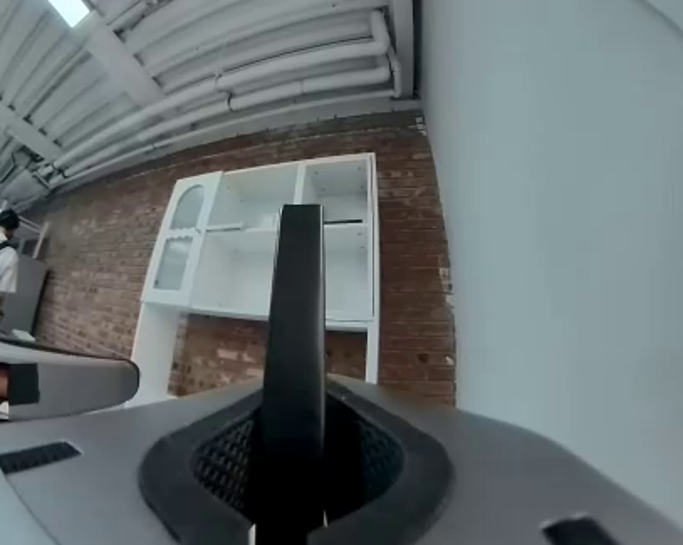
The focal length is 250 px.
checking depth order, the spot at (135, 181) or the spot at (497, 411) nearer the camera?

the spot at (497, 411)

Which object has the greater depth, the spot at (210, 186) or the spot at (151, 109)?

the spot at (151, 109)

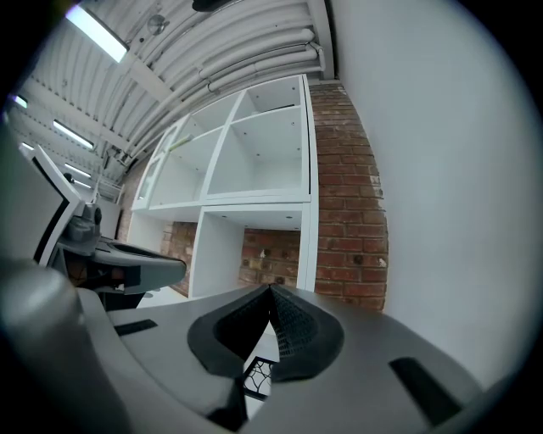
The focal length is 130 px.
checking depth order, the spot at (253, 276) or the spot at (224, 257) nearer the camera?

the spot at (224, 257)

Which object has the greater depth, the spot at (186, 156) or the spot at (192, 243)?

the spot at (192, 243)

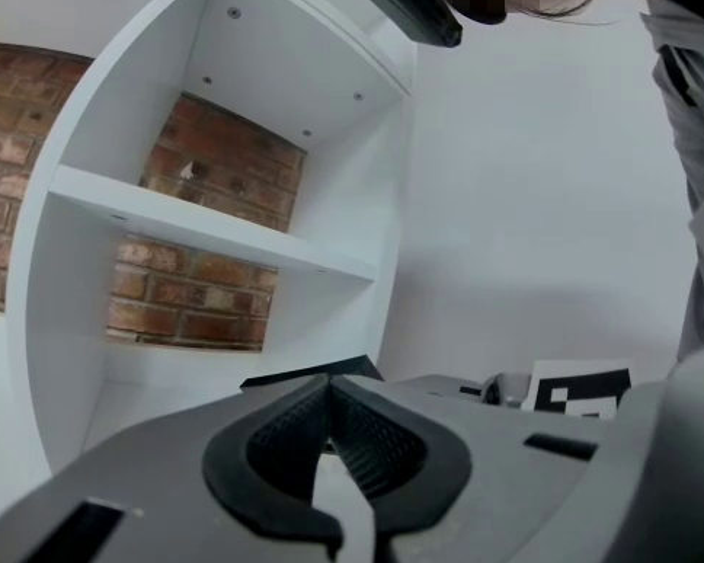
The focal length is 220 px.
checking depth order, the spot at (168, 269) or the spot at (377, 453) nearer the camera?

the spot at (377, 453)

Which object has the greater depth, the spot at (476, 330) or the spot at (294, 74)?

the spot at (476, 330)

